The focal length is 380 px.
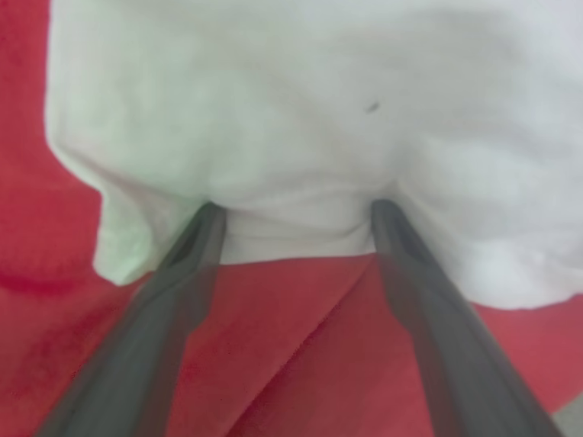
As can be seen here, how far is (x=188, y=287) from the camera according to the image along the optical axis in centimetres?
8.0

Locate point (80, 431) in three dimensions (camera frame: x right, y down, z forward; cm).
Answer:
(-3.0, 3.1, 5.6)

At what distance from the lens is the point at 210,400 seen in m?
0.110

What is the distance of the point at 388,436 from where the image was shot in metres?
0.121

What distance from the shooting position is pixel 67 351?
99 mm

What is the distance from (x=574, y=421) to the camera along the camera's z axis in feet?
0.459

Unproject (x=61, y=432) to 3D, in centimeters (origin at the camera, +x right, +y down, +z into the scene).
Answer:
(-3.3, 3.0, 5.6)

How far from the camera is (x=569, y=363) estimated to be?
129 mm

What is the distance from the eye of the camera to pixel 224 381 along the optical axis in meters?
0.110

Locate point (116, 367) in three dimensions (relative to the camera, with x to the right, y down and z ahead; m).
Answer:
(-0.028, 0.024, 0.064)

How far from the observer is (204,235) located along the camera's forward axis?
0.294ft

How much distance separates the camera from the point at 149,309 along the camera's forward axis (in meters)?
0.073
